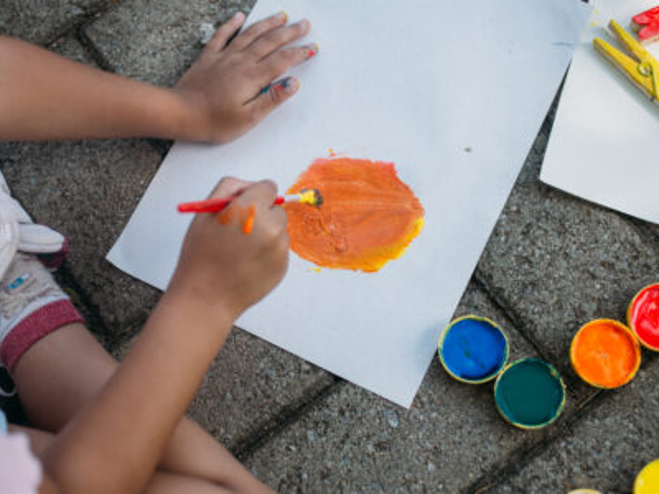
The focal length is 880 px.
* **the paint container at 473,349 ↔ the sock at 28,308 distance:** 258 millimeters
* **the paint container at 473,349_width:** 39 millimeters
